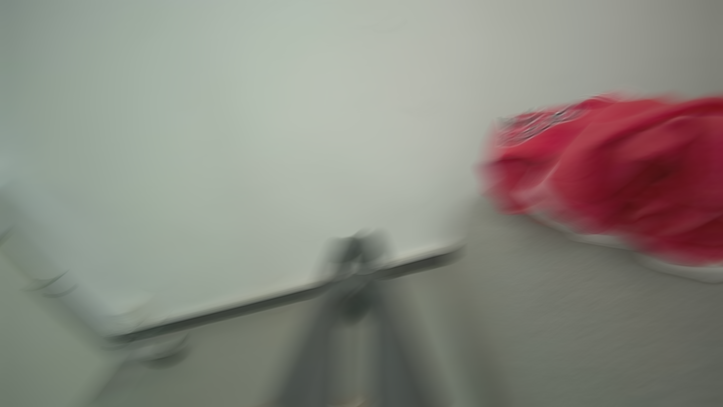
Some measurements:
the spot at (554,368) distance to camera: 8.5 inches
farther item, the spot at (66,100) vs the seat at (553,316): the spot at (66,100)
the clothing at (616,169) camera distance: 7.7 inches
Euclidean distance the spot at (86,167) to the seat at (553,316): 38.4 inches
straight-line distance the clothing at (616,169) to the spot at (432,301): 22.1 inches
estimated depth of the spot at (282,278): 32.7 inches
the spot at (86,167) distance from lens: 26.1 inches
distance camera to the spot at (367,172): 25.8 inches
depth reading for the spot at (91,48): 20.9 inches
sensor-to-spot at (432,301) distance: 27.7 inches
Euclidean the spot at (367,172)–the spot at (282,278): 16.4 inches
